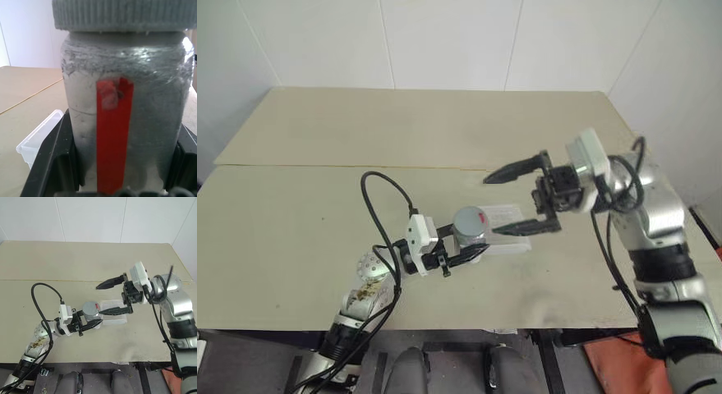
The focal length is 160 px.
Of point 1,15 and point 123,12, the more distant from the viewpoint is point 1,15.
Looking at point 7,48 and point 92,176, the camera sits closer to point 92,176.
Measured from the camera, point 7,127 is twenty-nine centimetres away.
The depth of point 85,163 is six centimetres.
Point 50,88 is at a depth of forty-nine centimetres.
distance from point 7,127 to point 123,12 is roughly thirty-one centimetres
